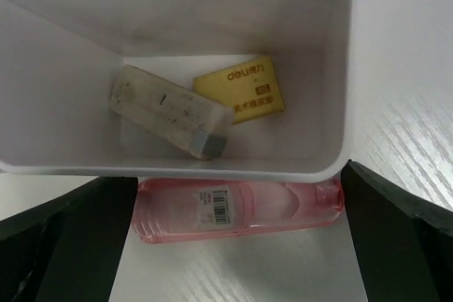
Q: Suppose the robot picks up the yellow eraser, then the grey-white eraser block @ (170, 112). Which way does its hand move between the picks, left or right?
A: left
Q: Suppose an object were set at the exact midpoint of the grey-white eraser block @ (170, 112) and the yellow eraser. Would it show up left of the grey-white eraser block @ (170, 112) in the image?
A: no
